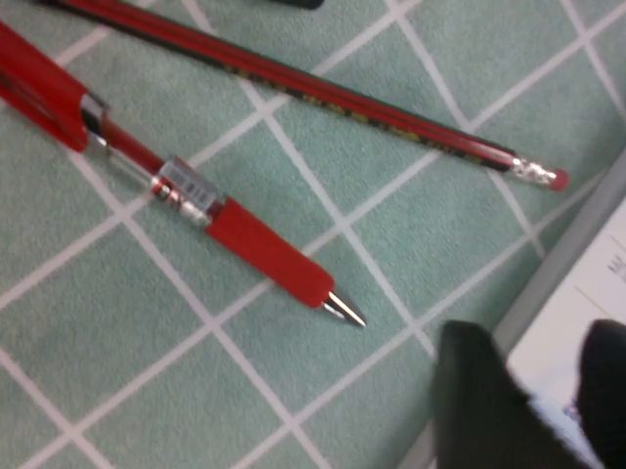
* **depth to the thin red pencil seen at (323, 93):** 6.4 inches
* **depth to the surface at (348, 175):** 6.7 inches
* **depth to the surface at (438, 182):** 7.0 inches
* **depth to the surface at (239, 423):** 6.6 inches
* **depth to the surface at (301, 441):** 6.9 inches
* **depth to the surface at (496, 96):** 7.0 inches
